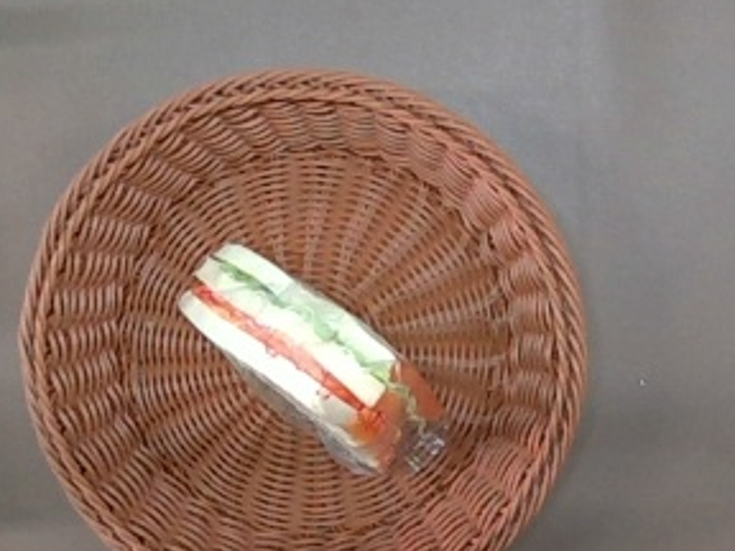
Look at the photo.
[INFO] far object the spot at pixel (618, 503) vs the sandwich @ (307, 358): the spot at pixel (618, 503)
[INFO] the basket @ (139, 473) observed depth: 56.3 cm
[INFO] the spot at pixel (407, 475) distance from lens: 56.1 cm
